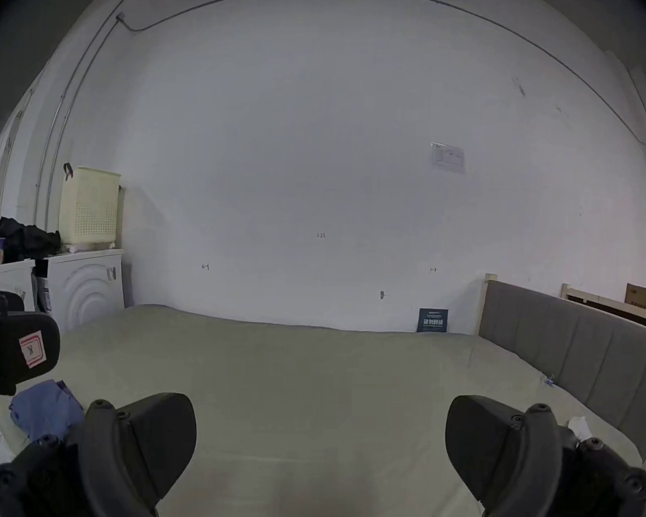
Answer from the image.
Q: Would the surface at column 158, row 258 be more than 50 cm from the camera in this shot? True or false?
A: true
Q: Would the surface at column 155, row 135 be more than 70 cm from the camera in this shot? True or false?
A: true
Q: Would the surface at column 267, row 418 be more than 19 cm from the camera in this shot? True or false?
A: true
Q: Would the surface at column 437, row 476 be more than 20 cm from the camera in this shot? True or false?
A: true
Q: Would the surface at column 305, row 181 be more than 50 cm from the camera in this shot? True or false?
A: true
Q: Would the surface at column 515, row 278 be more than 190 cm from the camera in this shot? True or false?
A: false
